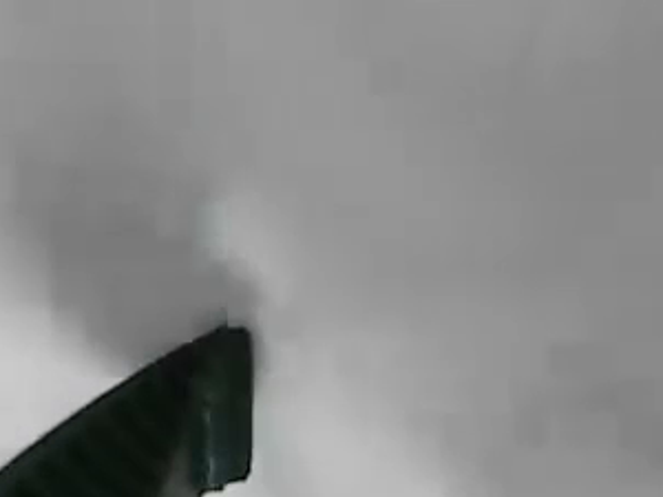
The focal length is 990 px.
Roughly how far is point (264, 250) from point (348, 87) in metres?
0.024

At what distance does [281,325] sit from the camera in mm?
129

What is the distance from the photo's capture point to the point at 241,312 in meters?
0.128

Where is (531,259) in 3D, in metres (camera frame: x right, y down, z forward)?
(0.025, 0.001, 0.124)

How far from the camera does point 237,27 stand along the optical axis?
0.370 ft

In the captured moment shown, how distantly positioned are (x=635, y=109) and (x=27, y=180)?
0.073 metres

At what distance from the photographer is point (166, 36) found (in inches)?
4.47

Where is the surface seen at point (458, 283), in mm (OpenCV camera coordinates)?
(16, 4, 126)

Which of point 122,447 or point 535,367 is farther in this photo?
point 535,367

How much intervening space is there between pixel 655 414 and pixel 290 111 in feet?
0.206

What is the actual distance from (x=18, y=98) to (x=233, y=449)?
0.050 meters

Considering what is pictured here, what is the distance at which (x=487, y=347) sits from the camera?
0.129 m

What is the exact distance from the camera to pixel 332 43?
0.113 m

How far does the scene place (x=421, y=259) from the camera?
124 mm

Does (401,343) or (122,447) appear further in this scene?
(401,343)

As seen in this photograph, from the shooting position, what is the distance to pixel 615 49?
112 mm

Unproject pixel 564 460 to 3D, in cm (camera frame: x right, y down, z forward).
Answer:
(3.1, 2.9, 13.6)

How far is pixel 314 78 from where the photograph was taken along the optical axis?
0.115 metres

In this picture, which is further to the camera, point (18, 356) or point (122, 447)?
point (18, 356)
